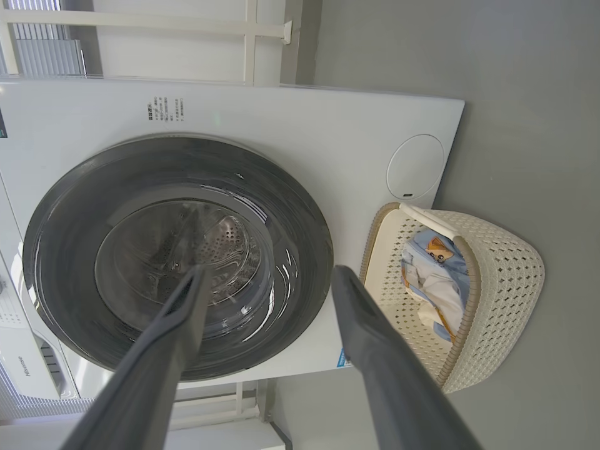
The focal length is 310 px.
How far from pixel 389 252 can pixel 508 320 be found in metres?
0.20

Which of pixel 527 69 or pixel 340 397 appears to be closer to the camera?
pixel 527 69

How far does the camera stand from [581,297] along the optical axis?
376 millimetres

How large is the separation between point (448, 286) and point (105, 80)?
0.52 m

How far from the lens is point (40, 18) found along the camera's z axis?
82.7 centimetres

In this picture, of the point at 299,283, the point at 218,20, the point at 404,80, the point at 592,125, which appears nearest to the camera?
the point at 592,125

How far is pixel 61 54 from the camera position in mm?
927

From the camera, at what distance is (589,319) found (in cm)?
36.9

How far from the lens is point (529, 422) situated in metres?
0.44

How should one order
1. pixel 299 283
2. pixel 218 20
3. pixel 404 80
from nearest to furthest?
1. pixel 299 283
2. pixel 404 80
3. pixel 218 20

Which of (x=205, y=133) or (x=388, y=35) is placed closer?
(x=205, y=133)

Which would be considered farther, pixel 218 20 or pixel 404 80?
pixel 218 20

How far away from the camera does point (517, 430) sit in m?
0.46

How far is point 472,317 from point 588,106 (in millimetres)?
257

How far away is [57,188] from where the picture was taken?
331 mm

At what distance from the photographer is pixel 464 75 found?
1.665ft

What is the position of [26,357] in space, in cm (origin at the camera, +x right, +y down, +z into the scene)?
(-48.7, 23.8, 48.8)

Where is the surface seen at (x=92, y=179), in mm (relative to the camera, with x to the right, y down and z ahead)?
(-244, -53, 335)

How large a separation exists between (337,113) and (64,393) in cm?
71.3

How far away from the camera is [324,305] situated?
602 mm

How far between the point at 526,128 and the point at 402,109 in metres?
0.15

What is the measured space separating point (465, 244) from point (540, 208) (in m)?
0.12

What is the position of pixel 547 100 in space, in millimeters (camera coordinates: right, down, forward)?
(292, -148, 395)
